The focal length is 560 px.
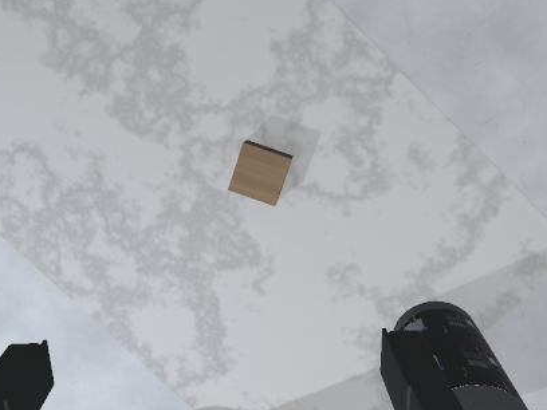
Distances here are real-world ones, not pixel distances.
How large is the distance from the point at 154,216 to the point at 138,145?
2.22 inches

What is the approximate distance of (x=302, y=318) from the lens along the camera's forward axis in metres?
0.44

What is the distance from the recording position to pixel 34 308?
0.46m

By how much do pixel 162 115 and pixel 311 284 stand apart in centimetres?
17.3

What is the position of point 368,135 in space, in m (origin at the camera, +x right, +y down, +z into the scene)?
(0.068, -0.050, 0.408)

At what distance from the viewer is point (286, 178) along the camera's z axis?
1.379ft

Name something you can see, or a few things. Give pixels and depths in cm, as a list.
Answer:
- block [260,172]: 40.1 cm
- bottle [484,397]: 29.6 cm

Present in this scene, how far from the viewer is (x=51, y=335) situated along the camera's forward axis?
46.8 centimetres

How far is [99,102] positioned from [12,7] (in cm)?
9.3

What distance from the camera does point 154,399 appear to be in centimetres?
47.2

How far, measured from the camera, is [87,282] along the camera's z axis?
1.489 feet

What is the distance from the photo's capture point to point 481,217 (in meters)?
0.41

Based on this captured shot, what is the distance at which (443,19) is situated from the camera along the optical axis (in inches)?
15.27

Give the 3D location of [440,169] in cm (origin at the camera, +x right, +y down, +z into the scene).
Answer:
(12.1, -2.6, 40.8)
